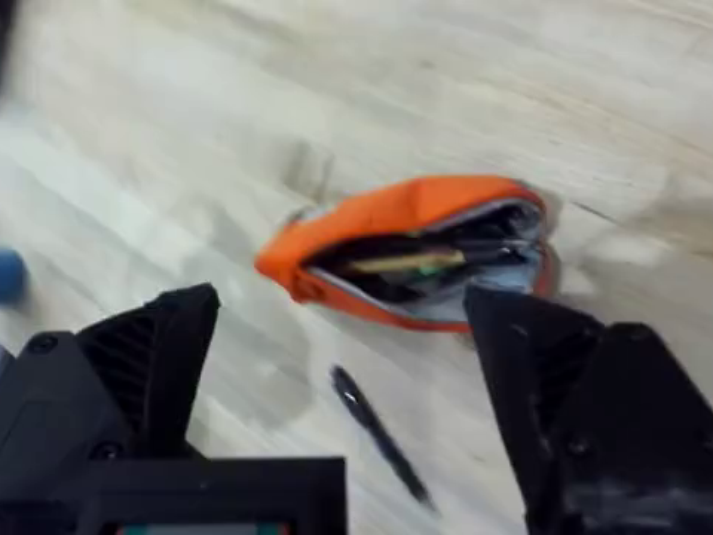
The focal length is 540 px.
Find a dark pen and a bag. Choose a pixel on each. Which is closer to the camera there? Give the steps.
Dark pen: pixel (355, 401), depth: about 47.3 cm
Bag: pixel (382, 259), depth: about 42.6 cm
Depths: 42.6 < 47.3
Closer to the camera: bag
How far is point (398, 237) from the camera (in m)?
0.421
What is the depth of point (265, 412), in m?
0.524
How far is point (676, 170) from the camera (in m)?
0.370
